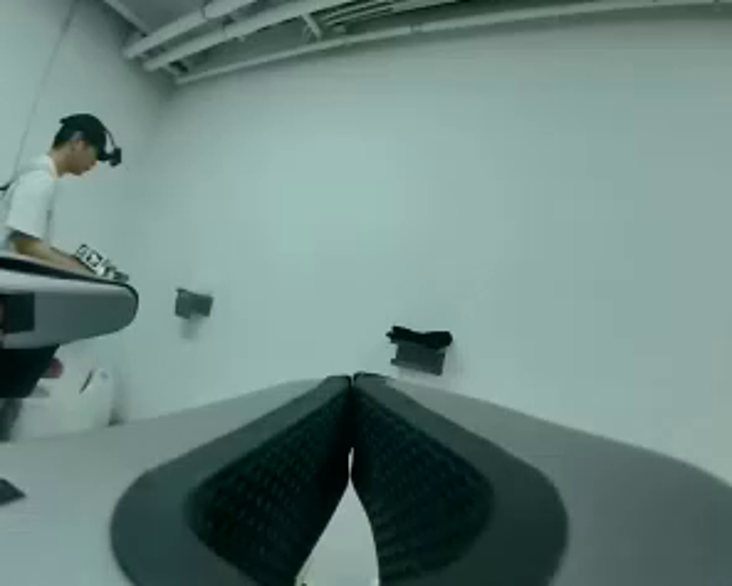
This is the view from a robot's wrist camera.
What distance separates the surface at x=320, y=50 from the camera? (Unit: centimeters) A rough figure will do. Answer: 190 centimeters
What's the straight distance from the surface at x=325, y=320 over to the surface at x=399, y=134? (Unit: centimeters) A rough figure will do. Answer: 86 centimeters
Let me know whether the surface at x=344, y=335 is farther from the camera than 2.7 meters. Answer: no
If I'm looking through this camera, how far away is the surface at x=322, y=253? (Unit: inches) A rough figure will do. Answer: 63 inches
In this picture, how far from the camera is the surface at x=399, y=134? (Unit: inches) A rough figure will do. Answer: 61 inches
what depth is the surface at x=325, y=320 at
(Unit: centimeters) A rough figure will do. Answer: 153 centimeters
